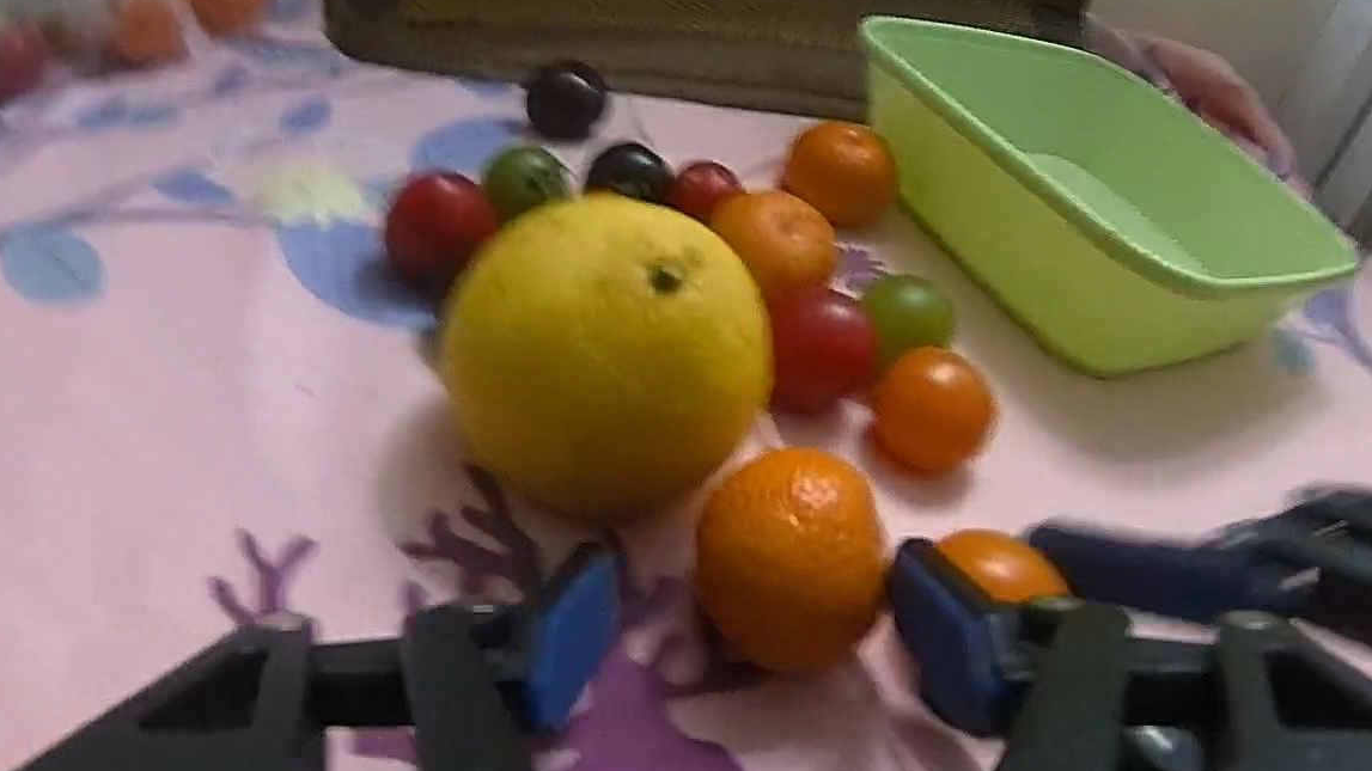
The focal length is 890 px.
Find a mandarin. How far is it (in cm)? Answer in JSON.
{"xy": [793, 571], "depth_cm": 14.4}
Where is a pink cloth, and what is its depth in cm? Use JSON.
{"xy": [85, 444], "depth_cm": 14.9}
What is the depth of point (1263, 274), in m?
0.336
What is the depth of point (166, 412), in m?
0.162
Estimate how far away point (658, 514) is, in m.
0.185
